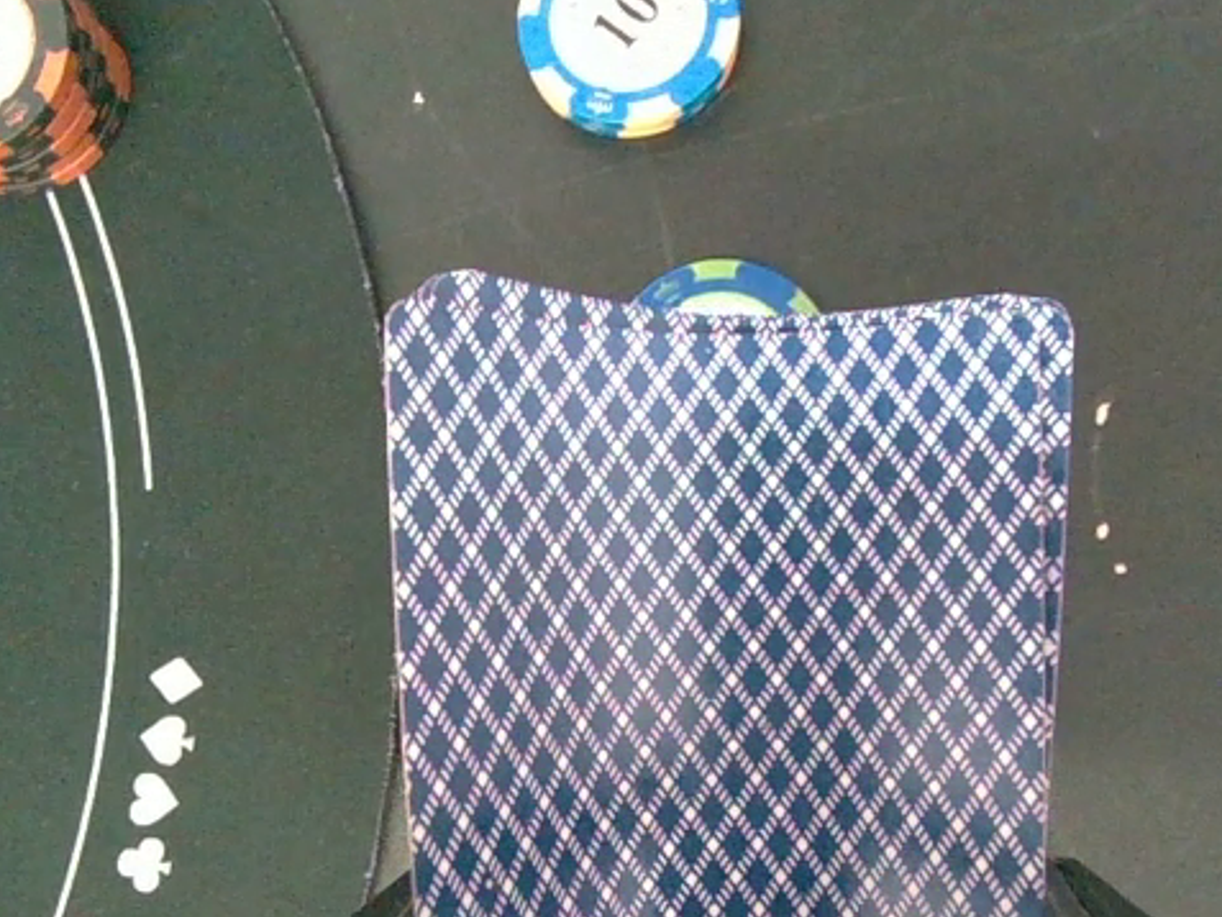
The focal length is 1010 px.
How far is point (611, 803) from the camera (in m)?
0.083
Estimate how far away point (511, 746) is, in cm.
8.3
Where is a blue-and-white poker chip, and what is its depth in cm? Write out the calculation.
Position in the image: (631, 32)
Opposite edges: (521, 43), (739, 43)
Size in pixels = 739 - 521 = 218 px
Real size: about 3.9 cm
Depth = focal length * real size / size in pixels = 1010 * 3.9 / 218 = 18.1 cm
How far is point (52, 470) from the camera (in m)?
0.181
